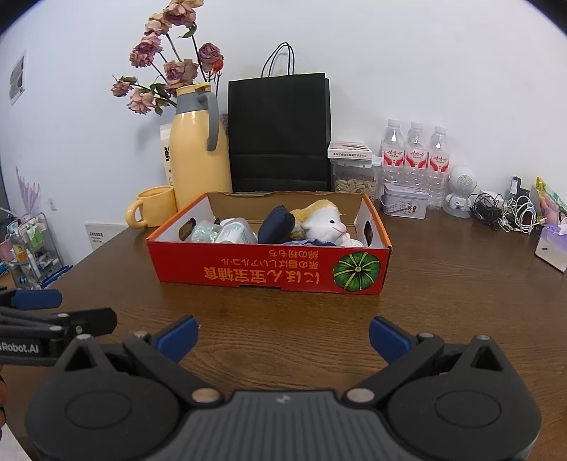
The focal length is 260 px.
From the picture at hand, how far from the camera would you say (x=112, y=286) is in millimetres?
368

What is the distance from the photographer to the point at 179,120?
491 millimetres

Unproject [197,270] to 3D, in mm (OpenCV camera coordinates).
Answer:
(-120, 21, 350)

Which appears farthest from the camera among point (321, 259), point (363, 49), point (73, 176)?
point (73, 176)

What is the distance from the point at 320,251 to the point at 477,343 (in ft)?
0.79

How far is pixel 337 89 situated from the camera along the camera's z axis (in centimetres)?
59.3

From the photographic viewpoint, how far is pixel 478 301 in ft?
1.00

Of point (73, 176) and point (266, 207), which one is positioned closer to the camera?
point (266, 207)

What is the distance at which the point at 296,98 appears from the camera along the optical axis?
0.54 m

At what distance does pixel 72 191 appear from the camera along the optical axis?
103.5cm

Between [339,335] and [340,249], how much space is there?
3.90 inches

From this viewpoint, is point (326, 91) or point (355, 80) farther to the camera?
point (355, 80)

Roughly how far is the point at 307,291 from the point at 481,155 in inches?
25.87

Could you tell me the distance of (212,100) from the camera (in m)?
0.44

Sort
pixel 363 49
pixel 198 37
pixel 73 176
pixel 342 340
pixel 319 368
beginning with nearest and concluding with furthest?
pixel 319 368
pixel 342 340
pixel 363 49
pixel 198 37
pixel 73 176

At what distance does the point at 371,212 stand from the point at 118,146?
988 mm

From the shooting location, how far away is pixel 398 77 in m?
0.53

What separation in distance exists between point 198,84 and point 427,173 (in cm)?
58.9

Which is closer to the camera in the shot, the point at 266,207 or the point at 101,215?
the point at 266,207

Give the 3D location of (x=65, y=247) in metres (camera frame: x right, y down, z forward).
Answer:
(-1.457, -0.053, 1.295)

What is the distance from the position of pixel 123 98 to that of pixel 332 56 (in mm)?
776

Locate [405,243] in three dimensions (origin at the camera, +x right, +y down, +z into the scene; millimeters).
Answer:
(230, -23, 463)

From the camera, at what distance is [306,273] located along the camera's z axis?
0.33m
